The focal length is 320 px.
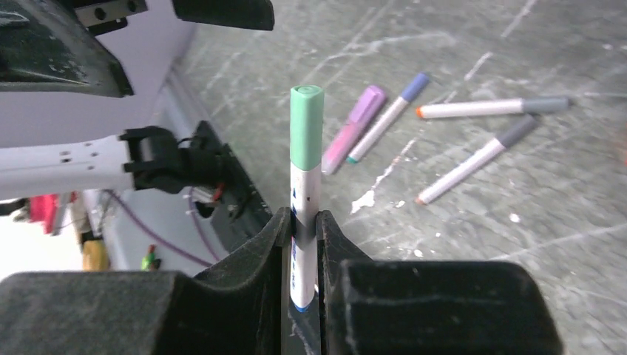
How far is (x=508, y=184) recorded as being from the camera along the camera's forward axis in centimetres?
27.5

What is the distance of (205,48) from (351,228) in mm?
457

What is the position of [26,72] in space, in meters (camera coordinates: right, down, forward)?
(-0.112, -0.040, 0.122)

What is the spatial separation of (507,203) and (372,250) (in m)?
0.14

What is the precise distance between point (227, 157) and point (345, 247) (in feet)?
1.53

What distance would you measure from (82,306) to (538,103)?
0.32 metres

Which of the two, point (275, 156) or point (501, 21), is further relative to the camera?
point (275, 156)

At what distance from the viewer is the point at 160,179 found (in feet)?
1.45

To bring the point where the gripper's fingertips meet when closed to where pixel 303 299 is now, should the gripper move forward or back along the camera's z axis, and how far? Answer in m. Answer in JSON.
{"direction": "forward", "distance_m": 0.019}

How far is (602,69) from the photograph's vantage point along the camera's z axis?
239mm

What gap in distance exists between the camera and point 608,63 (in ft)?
0.78

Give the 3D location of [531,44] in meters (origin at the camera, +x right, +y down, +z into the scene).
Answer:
(0.179, -0.112, 0.268)

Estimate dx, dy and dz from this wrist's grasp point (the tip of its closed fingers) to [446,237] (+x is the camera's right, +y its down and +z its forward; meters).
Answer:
(0.128, 0.041, 0.158)

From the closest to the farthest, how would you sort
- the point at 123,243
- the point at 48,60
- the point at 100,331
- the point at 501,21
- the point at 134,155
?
the point at 100,331 → the point at 48,60 → the point at 501,21 → the point at 134,155 → the point at 123,243

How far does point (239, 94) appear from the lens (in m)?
0.53

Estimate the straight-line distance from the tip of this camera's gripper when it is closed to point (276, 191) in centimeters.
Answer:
31.8

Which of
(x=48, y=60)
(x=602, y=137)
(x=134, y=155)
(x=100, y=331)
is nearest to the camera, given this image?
(x=100, y=331)

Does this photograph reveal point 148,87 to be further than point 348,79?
Yes

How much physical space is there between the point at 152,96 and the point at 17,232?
9.006 feet

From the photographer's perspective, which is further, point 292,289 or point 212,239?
point 212,239

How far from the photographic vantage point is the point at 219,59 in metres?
0.57

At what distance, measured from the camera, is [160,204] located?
694 millimetres

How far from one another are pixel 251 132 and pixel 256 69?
0.325 ft

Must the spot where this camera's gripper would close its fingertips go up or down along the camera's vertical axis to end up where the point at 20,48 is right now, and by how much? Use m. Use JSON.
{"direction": "up", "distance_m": 0.065}

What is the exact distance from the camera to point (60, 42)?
10.6cm

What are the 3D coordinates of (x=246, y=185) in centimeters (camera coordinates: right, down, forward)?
(-11.3, 1.4, 50.1)

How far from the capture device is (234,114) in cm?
53.6
